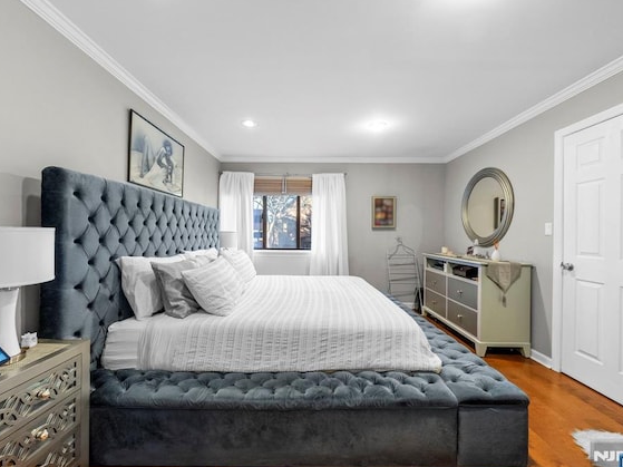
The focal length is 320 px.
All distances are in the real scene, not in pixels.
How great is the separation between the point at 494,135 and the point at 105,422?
445 cm

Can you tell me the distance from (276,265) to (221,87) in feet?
10.0

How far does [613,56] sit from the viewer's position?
87.7 inches

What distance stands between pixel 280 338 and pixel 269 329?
0.27 feet

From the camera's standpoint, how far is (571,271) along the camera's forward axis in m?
2.79

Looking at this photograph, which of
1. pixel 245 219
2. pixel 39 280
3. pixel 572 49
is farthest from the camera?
pixel 245 219

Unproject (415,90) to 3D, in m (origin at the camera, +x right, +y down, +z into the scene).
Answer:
(0.87, -1.20, 2.71)

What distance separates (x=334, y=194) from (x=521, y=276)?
8.83ft

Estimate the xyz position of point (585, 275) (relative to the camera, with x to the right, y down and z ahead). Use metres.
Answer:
(2.24, 0.35, 2.65)

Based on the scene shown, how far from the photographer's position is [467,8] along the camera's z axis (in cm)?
170

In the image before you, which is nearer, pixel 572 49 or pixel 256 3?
pixel 256 3

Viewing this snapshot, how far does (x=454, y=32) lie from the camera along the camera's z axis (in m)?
1.92

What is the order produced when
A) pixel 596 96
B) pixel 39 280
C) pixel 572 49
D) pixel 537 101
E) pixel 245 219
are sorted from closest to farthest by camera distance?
1. pixel 39 280
2. pixel 572 49
3. pixel 596 96
4. pixel 537 101
5. pixel 245 219

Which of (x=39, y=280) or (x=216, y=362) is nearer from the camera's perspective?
(x=39, y=280)

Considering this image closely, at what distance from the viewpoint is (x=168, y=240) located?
271cm

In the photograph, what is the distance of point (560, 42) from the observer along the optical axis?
6.72 ft

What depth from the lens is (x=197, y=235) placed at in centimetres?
343

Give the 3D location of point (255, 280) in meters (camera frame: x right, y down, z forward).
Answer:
(-0.61, 0.51, 3.47)

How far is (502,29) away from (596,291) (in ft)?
6.91

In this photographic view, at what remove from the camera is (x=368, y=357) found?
1.84 m

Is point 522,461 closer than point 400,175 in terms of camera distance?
Yes

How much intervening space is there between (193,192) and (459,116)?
312 centimetres

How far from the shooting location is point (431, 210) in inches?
204
